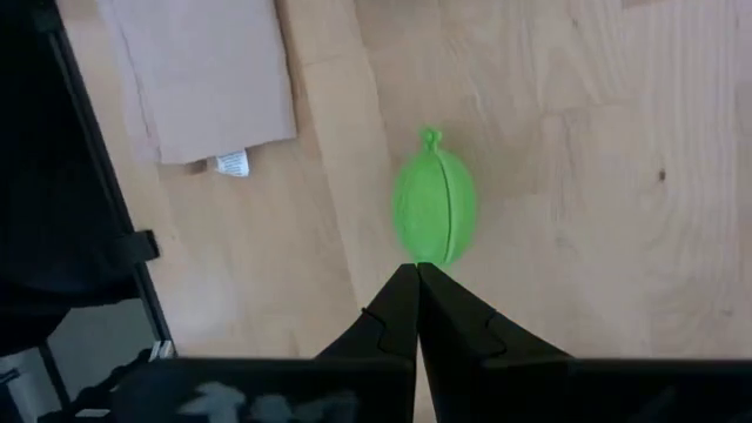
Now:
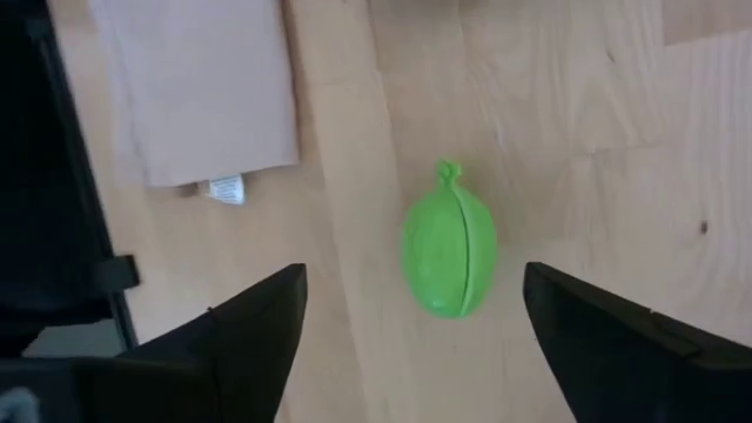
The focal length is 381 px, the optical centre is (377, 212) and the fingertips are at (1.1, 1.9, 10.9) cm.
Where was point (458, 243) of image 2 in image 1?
[440, 200]
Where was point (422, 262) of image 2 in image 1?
[409, 218]
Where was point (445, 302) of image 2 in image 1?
[432, 252]
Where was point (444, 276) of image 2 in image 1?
[429, 230]
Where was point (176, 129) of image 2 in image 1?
[183, 111]
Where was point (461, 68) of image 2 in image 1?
[439, 42]
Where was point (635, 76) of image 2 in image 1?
[596, 40]
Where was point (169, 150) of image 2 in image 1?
[178, 131]
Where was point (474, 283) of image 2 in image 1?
[456, 234]
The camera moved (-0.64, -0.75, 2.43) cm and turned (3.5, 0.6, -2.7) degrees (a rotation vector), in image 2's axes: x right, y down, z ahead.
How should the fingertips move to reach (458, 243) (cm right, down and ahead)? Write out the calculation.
Match in image 1: (440, 200)
Lens distortion: small
Corrected for the turn = (440, 200) rotated by (-3.5, -0.6, 2.7) degrees = (436, 226)
Disparity in x = 436 - 458 = -22 px
Pixels from centre = 436 - 377 = 59 px
Depth = (focal length · move right - pixels from centre · move ahead) / disparity = (381 · (-0.64) - 59 · 2.43) / (-22) = (-243.84 - 143.37) / (-22) = -387.21 / (-22) = 17.6 cm
Right of the camera = (x - centre x) · depth / focal length = (458 - 377) · 17.6 / 381 = 3.7 cm
Down from the camera = (y - centre y) · depth / focal length = (243 - 212) · 17.6 / 381 = 1.4 cm
From the fingertips = (right, down, depth) - fingertips = (3.7, 1.4, 17.6) - (1.1, 1.9, 10.9) = (2.6, -0.5, 6.7) cm
Would the fingertips close on that exact spot? no
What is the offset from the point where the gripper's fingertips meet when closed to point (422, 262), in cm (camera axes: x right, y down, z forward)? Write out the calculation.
Match in image 1: (409, 218)
Lens distortion: small
Corrected for the turn = (409, 218) rotated by (-3.5, -0.6, 2.7) degrees = (404, 243)
Disparity in y = 243 - 262 = -19 px
Pixels from centre = 243 - 212 = 31 px
Depth = (focal length · move down - pixels from centre · move ahead) / disparity = (381 · (-0.75) - 31 · 2.43) / (-19) = (-285.75 - 75.33) / (-19) = -361.08 / (-19) = 19.0 cm
Right of the camera = (x - centre x) · depth / focal length = (422 - 377) · 19.0 / 381 = 2.2 cm
Down from the camera = (y - centre y) · depth / focal length = (262 - 212) · 19.0 / 381 = 2.5 cm
From the fingertips = (right, down, depth) - fingertips = (2.2, 2.5, 19.0) - (1.1, 1.9, 10.9) = (1.1, 0.6, 8.1) cm
Would the fingertips close on that exact spot? no
